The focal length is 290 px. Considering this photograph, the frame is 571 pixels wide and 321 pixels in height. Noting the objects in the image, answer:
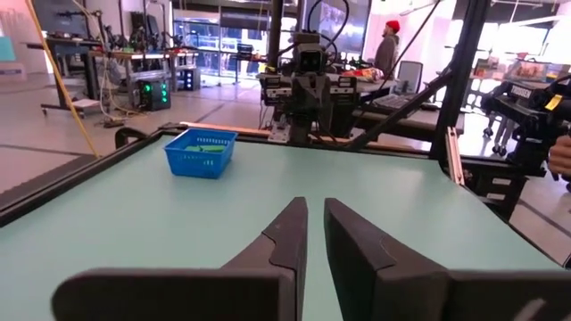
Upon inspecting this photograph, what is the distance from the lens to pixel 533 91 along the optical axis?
2.274 feet

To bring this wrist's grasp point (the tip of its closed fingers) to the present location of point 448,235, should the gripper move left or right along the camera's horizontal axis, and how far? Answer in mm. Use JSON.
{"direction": "right", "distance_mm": 232}

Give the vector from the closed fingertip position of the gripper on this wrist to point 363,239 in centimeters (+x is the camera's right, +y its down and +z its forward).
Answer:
(0.9, 0.0, -3.8)

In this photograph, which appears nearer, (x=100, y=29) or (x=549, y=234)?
(x=549, y=234)

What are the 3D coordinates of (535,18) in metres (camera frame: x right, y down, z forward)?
(2.866, -1.677, 3.309)

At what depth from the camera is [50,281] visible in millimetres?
287

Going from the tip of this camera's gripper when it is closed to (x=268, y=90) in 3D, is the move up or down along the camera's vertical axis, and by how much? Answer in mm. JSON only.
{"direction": "up", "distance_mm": 162}

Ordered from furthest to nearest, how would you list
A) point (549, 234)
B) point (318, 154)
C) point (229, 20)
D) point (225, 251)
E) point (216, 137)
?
1. point (229, 20)
2. point (549, 234)
3. point (318, 154)
4. point (216, 137)
5. point (225, 251)

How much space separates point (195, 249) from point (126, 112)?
3938 mm

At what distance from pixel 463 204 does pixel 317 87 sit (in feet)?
1.151

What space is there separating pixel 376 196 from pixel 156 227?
1.226ft

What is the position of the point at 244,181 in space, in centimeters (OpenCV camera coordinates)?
(-8.1, 3.4, 54.9)

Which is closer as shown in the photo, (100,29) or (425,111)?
(425,111)

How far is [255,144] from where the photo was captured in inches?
29.64

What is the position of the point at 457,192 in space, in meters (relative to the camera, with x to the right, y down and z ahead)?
(0.345, 0.059, 0.584)

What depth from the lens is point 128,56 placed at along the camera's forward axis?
3.589 metres

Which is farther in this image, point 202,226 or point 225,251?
point 202,226

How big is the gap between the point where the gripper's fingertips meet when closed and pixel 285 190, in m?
0.419

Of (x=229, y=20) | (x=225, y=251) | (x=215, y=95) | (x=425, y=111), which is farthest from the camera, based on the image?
(x=215, y=95)

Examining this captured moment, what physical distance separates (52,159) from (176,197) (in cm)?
261.3

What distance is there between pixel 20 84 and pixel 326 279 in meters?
5.278

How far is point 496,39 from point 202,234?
4350 mm

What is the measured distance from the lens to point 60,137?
112.37 inches

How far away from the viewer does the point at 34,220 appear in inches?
14.81

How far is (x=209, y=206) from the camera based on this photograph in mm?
455

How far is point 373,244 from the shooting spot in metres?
0.069

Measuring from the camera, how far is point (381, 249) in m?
0.067
